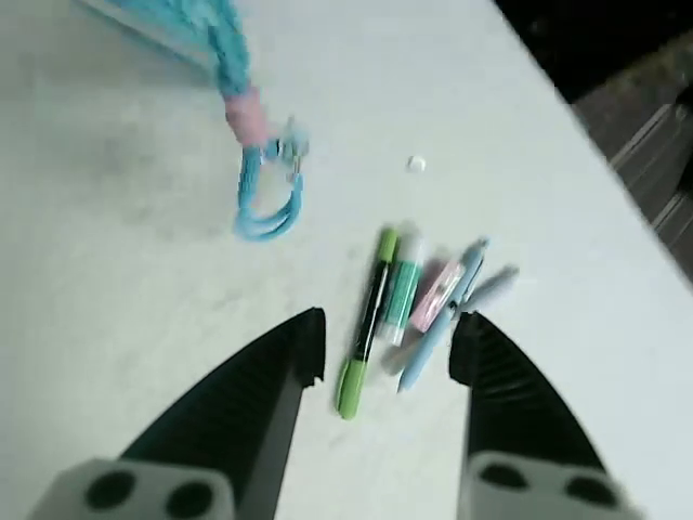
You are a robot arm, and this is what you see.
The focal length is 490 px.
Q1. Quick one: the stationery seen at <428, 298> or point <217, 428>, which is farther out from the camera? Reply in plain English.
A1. Looks like the stationery seen at <428, 298>.

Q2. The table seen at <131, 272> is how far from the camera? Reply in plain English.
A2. Somewhere near 30.0 centimeters.

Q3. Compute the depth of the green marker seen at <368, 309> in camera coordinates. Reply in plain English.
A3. I'd say 34.3 centimeters.

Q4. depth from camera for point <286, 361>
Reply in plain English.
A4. That's 11.4 centimeters.

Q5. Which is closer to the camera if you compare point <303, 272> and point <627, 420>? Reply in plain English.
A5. It's point <303, 272>.

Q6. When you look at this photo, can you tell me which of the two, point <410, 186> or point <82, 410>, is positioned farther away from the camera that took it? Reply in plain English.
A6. That's point <410, 186>.

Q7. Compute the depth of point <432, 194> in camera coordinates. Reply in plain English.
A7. Looks like 38.7 centimeters.

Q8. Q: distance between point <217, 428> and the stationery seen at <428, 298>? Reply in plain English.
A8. Close to 28.6 centimeters.

